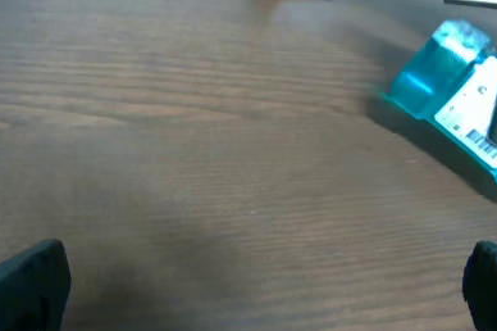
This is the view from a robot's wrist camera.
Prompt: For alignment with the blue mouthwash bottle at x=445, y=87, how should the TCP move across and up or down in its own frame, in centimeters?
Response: It's 12.6cm right and 3.5cm down.

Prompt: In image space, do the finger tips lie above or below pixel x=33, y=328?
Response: In the picture, the finger tips are above pixel x=33, y=328.

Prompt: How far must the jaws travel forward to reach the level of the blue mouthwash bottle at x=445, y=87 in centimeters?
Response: About 19.8cm.

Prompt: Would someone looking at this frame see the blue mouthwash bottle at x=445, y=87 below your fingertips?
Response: No.

